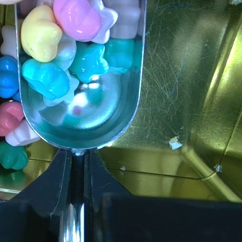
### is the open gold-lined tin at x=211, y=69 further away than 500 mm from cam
no

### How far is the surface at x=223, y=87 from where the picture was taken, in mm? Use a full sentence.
The z-distance from the camera to the surface at x=223, y=87 is 221 mm.

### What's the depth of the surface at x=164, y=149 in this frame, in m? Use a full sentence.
The distance between the lens and the surface at x=164, y=149 is 0.233 m.

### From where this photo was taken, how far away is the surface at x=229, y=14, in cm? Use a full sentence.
In this image, the depth of the surface at x=229, y=14 is roughly 20.6 cm.

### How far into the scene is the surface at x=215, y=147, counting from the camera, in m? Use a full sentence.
The surface at x=215, y=147 has a depth from the camera of 0.226 m.

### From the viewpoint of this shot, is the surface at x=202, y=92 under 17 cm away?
no

